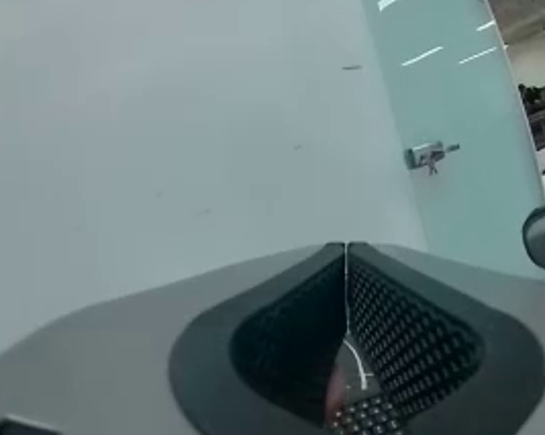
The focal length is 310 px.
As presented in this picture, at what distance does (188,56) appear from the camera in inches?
38.18

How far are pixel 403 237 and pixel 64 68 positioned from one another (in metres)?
1.38

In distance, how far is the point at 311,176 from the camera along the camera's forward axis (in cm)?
110.7

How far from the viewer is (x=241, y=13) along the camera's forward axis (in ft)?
3.21

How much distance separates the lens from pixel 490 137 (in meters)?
1.15

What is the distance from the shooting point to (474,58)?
3.670 ft

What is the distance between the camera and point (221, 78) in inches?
39.47

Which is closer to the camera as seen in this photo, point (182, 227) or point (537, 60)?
point (182, 227)

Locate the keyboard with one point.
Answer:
(362, 419)

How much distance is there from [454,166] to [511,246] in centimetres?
51.1

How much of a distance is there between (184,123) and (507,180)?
1.38 metres

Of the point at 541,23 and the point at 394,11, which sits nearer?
the point at 394,11

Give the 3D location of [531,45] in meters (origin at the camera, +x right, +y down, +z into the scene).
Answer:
(5.182, -3.068, 4.093)

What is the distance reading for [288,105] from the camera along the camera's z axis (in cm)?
105.9

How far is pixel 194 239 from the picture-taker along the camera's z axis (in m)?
1.06

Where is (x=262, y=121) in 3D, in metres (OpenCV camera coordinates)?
(-0.043, -0.326, 1.050)

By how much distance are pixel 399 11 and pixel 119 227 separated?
4.473 feet

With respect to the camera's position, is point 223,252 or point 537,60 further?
point 537,60
